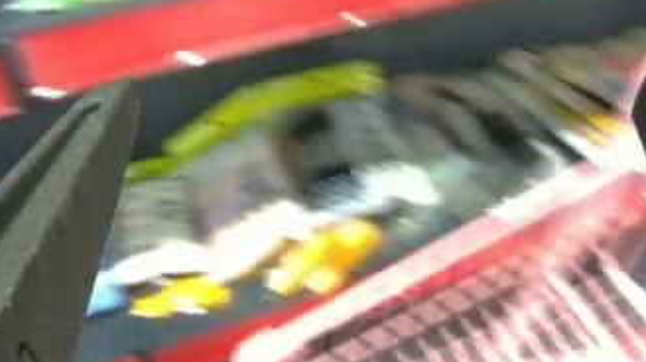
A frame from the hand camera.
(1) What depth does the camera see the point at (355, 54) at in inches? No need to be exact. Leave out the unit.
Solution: 35
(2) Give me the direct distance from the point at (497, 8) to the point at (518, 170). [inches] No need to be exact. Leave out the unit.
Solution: 9
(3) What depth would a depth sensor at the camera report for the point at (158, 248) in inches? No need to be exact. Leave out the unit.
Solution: 30
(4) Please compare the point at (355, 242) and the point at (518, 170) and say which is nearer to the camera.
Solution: point at (355, 242)
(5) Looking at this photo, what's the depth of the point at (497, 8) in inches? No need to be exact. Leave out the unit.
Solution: 36
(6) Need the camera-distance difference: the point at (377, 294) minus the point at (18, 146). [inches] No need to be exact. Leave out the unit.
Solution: -12
